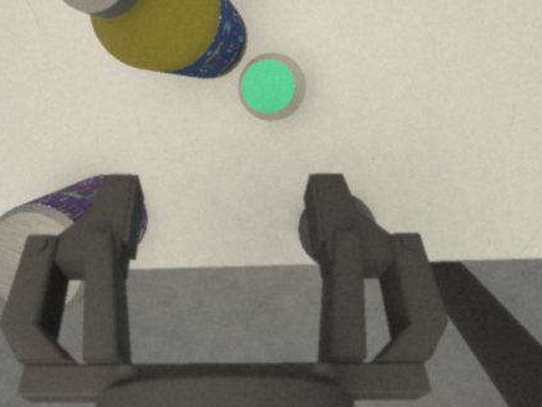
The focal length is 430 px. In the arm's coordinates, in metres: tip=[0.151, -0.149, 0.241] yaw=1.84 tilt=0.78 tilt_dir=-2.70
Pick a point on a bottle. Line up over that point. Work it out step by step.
Bottle: at (272, 86)
Spot straight below the gripper: (271, 127)
Offset right in the picture ≈ 0.006 m
Offset up in the picture ≈ 0.030 m
Picture right, in the arm's axes = (cos(yaw), sin(yaw)) = (cos(1.84), sin(1.84)) = (-0.266, 0.964)
Picture up, in the arm's axes = (-sin(yaw), cos(yaw)) = (-0.964, -0.266)
Move = offset right × picture right + offset up × picture up = 0.006 × (-0.266, 0.964) + 0.030 × (-0.964, -0.266) = (-0.031, -0.002) m
Goal = tip + move = (0.151, -0.149) + (-0.031, -0.002) = (0.120, -0.151) m
Length of the move = √((-0.031)² + (-0.002)²) = 0.031 m
Already lined up (within 0.02 m)? 0.031 ≥ 0.02, so no
